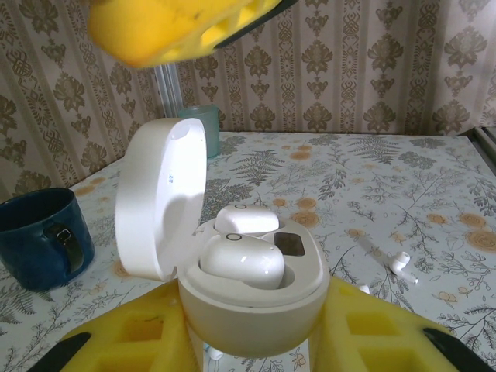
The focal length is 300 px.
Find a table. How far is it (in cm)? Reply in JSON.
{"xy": [418, 178], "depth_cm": 46.3}
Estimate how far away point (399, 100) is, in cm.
65.4
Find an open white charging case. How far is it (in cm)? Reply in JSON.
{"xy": [256, 298], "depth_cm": 6.2}
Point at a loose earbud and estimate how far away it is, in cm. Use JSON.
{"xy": [401, 264], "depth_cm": 29.6}
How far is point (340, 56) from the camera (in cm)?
65.3
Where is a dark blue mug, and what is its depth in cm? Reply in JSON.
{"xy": [42, 232], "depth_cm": 29.7}
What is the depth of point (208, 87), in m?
0.80
